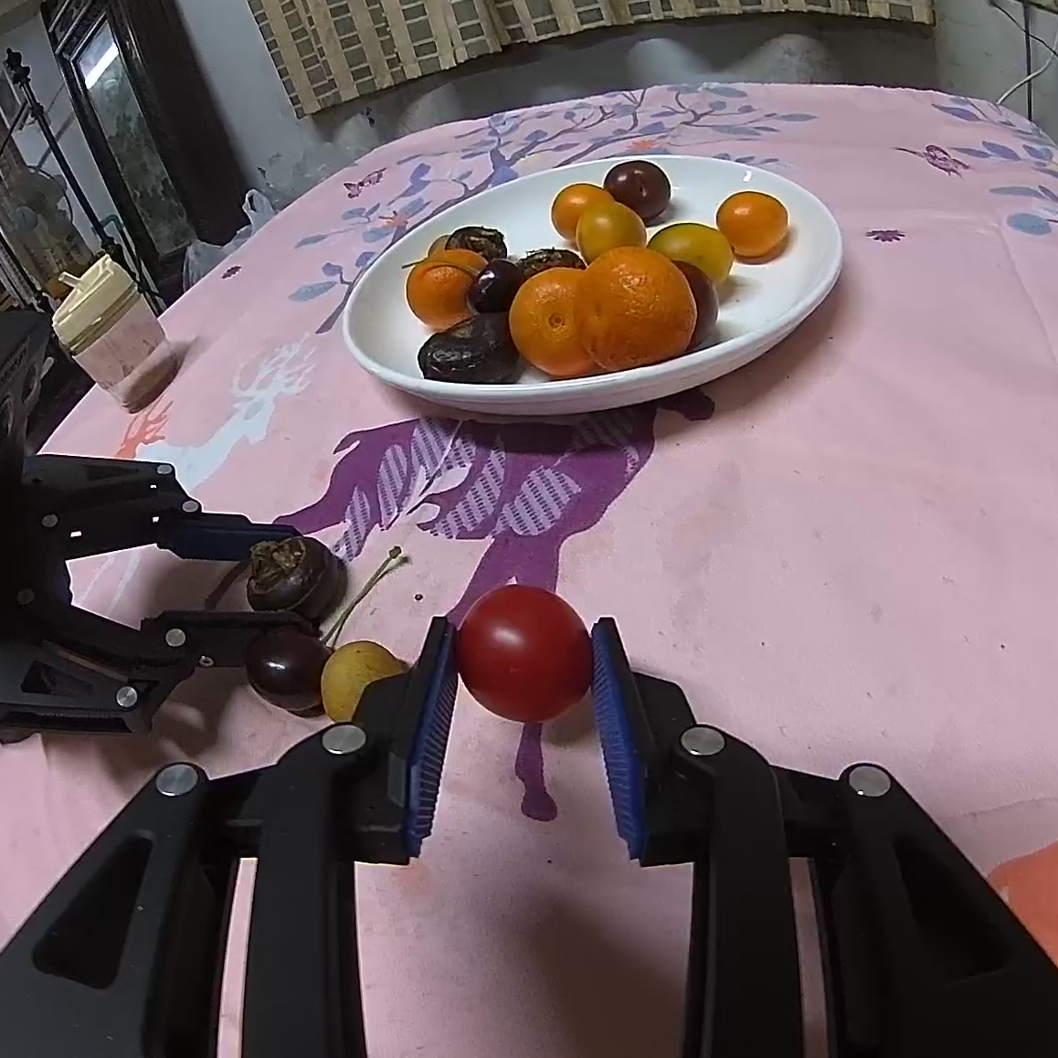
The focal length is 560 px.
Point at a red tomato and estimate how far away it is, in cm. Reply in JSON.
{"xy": [523, 651], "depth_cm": 11.5}
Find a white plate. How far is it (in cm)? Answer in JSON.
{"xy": [761, 301], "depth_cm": 23.2}
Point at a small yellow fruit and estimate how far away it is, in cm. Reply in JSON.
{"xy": [355, 663], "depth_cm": 15.2}
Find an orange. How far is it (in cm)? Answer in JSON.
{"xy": [635, 301], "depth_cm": 16.6}
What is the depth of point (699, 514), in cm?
17.5
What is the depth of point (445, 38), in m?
0.816
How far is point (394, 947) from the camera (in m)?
0.109
